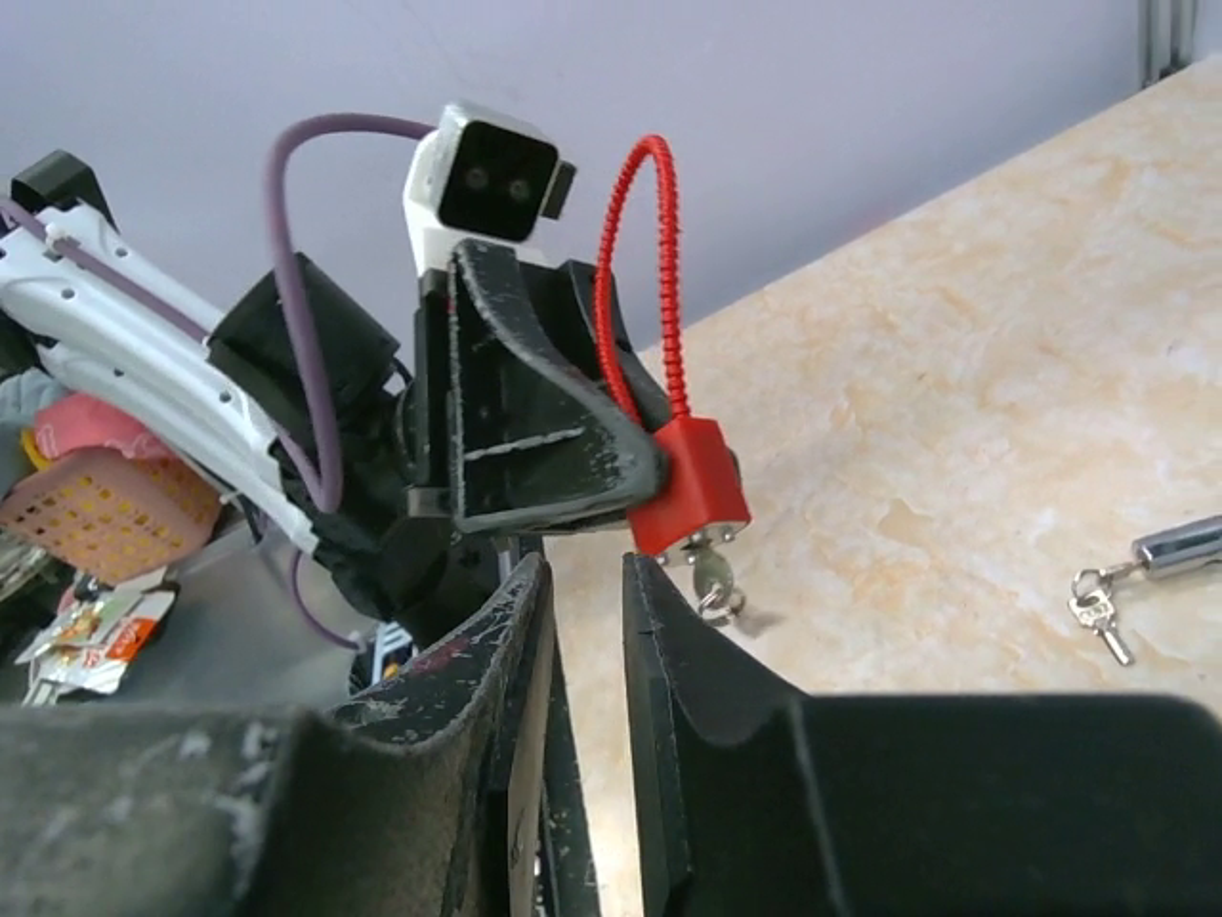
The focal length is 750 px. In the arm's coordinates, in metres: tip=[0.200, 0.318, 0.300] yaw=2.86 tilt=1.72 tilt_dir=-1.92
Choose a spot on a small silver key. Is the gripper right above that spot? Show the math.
Small silver key: at (1093, 606)
Where the gripper would land: below the image
Offset right in the image ≈ 0.154 m
Offset up in the image ≈ 0.140 m
Image right, in the arm's axes = (cos(yaw), sin(yaw)) = (cos(2.86), sin(2.86)) = (-0.961, 0.278)
Image up, in the arm's axes = (-sin(yaw), cos(yaw)) = (-0.278, -0.961)
Move = offset right × image right + offset up × image up = 0.154 × (-0.961, 0.278) + 0.140 × (-0.278, -0.961) = (-0.187, -0.092) m
New position = tip + move = (0.200, 0.318) + (-0.187, -0.092) = (0.013, 0.226) m
Length of the move = √((-0.187)² + (-0.092)²) = 0.208 m
Lined up (within 0.02 m)? 0.208 ≥ 0.02, so no
